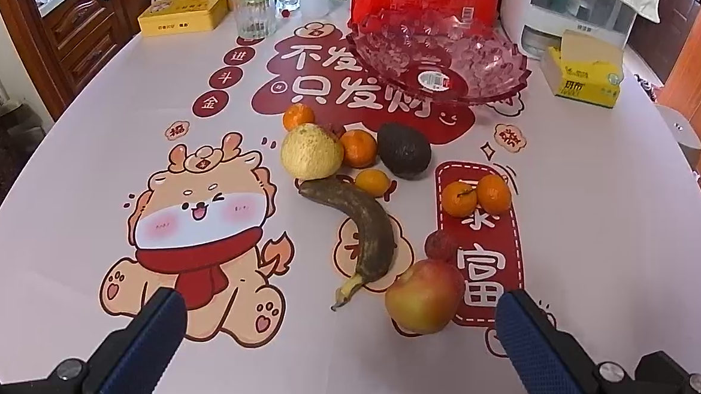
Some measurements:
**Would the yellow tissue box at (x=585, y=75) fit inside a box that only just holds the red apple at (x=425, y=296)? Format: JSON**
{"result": "no"}

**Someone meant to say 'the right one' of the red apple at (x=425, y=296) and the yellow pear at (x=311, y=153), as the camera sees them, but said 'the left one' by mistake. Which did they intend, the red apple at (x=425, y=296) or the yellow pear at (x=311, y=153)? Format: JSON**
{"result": "the red apple"}

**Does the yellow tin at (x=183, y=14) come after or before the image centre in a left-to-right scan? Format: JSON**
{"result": "before"}

